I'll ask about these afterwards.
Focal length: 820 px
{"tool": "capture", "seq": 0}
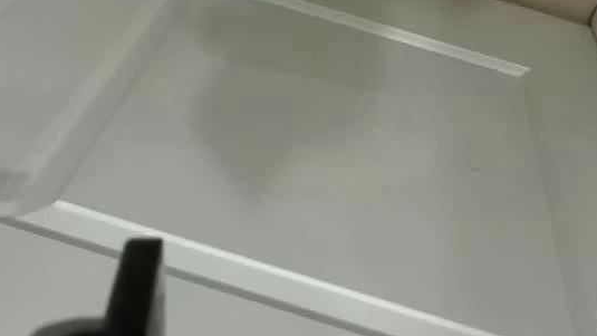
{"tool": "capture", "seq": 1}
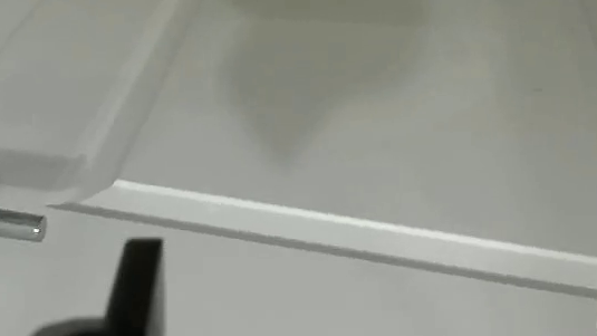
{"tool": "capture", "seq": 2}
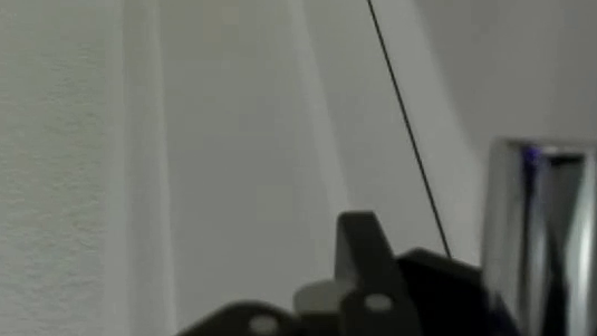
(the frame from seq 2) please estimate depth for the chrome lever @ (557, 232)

Depth: 0.12 m.

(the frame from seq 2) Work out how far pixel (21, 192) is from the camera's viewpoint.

0.39 m or so.

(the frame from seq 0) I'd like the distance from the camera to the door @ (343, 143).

Close to 0.84 m.

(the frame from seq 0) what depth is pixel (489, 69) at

About 1.08 m from the camera.

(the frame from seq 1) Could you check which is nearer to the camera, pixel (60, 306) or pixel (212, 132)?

Pixel (60, 306) is nearer the lens.

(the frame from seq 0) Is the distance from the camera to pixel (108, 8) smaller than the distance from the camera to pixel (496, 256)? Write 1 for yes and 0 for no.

0

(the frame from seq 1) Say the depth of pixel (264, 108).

Somewhere near 0.76 m.

